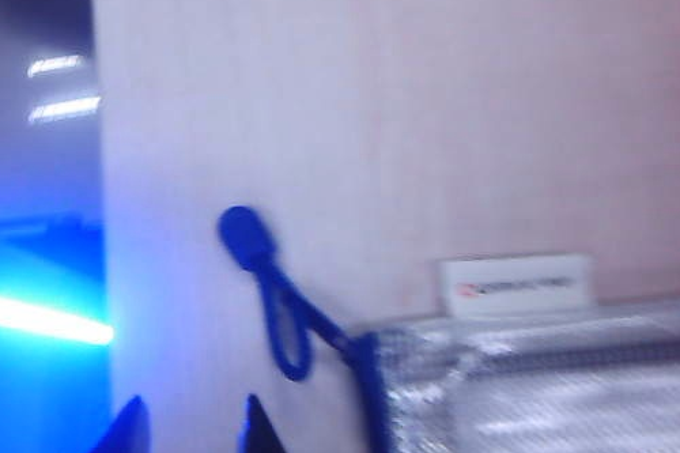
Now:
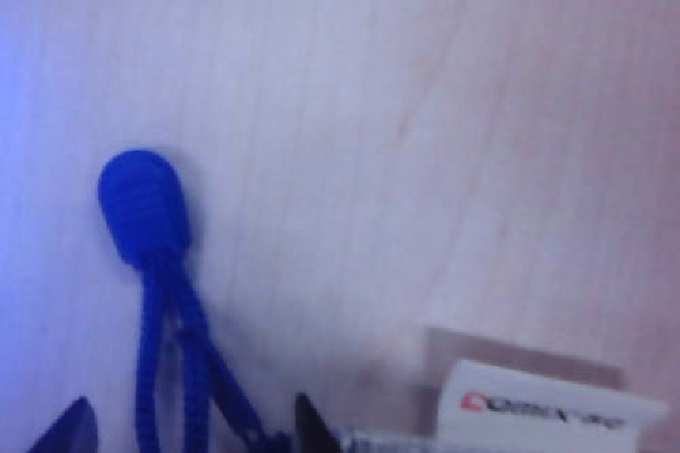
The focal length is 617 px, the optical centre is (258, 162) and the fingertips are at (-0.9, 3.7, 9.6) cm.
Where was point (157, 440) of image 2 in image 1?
[284, 354]
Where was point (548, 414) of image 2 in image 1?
[519, 286]
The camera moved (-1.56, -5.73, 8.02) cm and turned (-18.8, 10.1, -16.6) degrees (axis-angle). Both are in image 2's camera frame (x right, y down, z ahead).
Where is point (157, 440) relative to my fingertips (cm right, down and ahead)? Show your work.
Same point in image 1: (284, 354)
Lens distortion: small
Without the rotation = (284, 354) rotated by (18.8, -10.1, 16.6) degrees = (151, 133)
Disparity in y = 133 - 440 = -307 px
Pixels from centre = 133 - 162 = -29 px
Depth = (focal length · move down - pixels from centre · move ahead) / disparity = (617 · (-5.73) - (-29) · 8.02) / (-307) = (-3535.41 - (-232.58)) / (-307) = -3302.83 / (-307) = 10.8 cm
Right of the camera = (x - centre x) · depth / focal length = (157 - 258) · 10.8 / 617 = -1.8 cm
Down from the camera = (y - centre y) · depth / focal length = (440 - 162) · 10.8 / 617 = 4.9 cm
Offset = (right, down, depth) - fingertips = (-1.8, 4.9, 10.8) - (-0.9, 3.7, 9.6) = (-0.9, 1.2, 1.2) cm
Between the fingers? maybe
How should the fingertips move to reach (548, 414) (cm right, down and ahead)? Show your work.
Same point in image 1: (519, 286)
Lens distortion: small
Without the rotation = (519, 286) rotated by (18.8, -10.1, 16.6) degrees = (380, 132)
Disparity in y = 132 - 414 = -282 px
Pixels from centre = 132 - 162 = -30 px
Depth = (focal length · move down - pixels from centre · move ahead) / disparity = (617 · (-5.73) - (-30) · 8.02) / (-282) = (-3535.41 - (-240.6)) / (-282) = -3294.81 / (-282) = 11.7 cm
Right of the camera = (x - centre x) · depth / focal length = (548 - 258) · 11.7 / 617 = 5.5 cm
Down from the camera = (y - centre y) · depth / focal length = (414 - 162) · 11.7 / 617 = 4.8 cm
Offset = (right, down, depth) - fingertips = (5.5, 4.8, 11.7) - (-0.9, 3.7, 9.6) = (6.4, 1.1, 2.1) cm
Between the fingers? no
